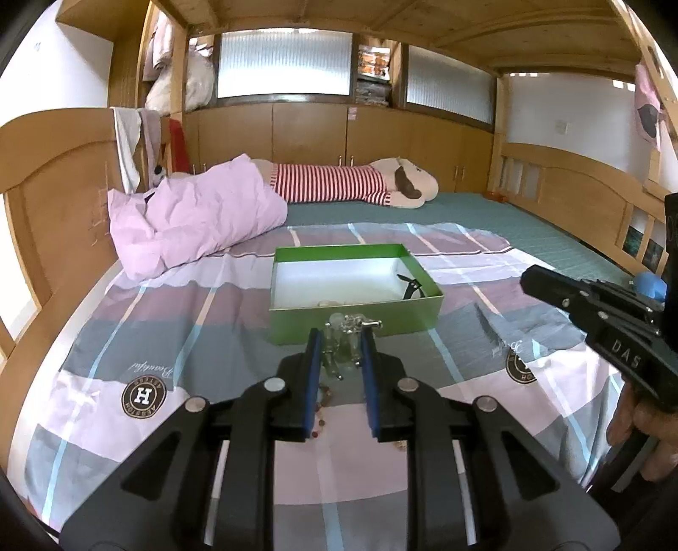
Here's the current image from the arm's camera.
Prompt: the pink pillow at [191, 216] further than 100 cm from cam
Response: nope

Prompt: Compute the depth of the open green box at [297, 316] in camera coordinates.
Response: 36.2 cm

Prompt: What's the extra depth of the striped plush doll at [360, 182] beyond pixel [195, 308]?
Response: 67.0 cm

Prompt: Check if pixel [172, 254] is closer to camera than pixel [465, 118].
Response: yep

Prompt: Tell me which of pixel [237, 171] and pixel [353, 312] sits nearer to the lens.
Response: pixel [353, 312]

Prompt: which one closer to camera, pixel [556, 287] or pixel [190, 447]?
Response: pixel [190, 447]

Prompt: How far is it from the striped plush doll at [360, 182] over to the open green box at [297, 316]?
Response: 88.8 cm

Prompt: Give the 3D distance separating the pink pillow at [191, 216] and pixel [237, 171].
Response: 25.1 cm

